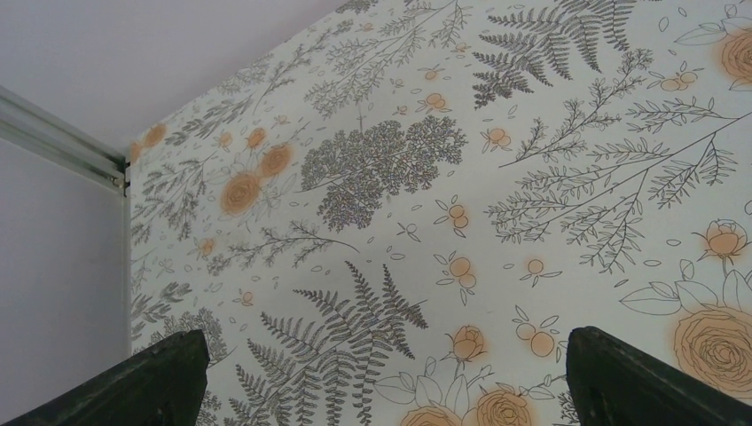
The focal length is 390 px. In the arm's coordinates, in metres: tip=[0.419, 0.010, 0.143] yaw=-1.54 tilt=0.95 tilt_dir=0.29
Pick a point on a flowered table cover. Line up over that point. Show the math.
Flowered table cover: pixel (450, 188)
Going straight down, the gripper lands at: (470, 380)
Error right in the picture ≈ 0.000 m
Error up in the picture ≈ 0.118 m
Picture right, in the arm's axes = (cos(yaw), sin(yaw)) = (cos(-1.54), sin(-1.54)) = (0.031, -1.000)
Picture up, in the arm's axes = (-sin(yaw), cos(yaw)) = (1.000, 0.031)
Move = error right * picture right + error up * picture up = 0.000 * (0.031, -1.000) + 0.118 * (1.000, 0.031) = (0.118, 0.004) m
New position = tip + move = (0.419, 0.010) + (0.118, 0.004) = (0.537, 0.014) m
Length of the move = sqrt(0.118^2 + 0.004^2) = 0.118 m
Lined up to begin with (within 0.02 m)? 0.118 >= 0.02, so no
